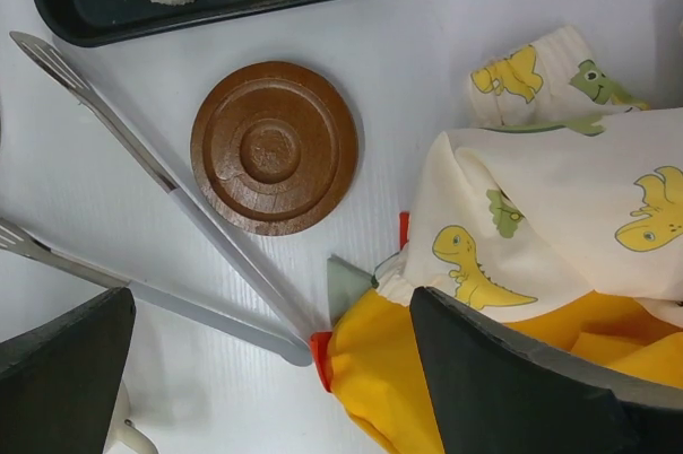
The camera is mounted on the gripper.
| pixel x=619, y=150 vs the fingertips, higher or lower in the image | higher |
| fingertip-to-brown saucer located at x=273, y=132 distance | 7.2 inches |
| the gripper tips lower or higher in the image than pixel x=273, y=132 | lower |
